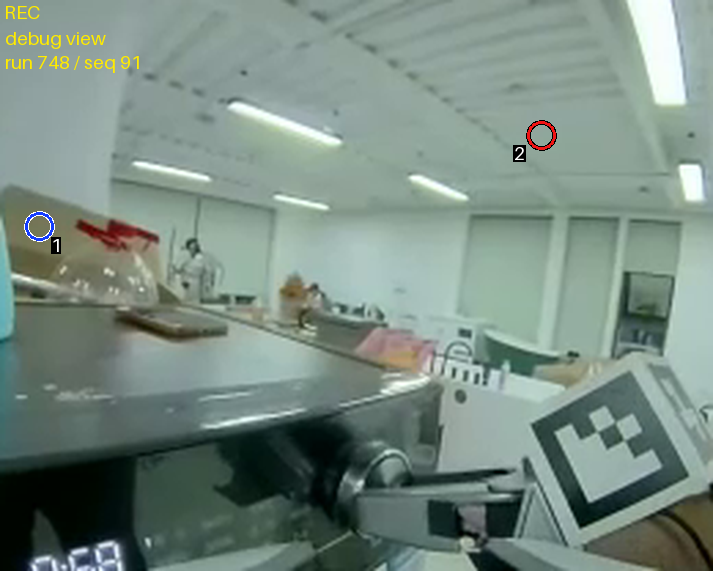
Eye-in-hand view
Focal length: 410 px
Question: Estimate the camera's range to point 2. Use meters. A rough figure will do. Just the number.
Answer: 3.9

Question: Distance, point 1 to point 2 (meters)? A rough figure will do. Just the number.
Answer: 4.2

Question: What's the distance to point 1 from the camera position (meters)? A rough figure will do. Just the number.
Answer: 1.2

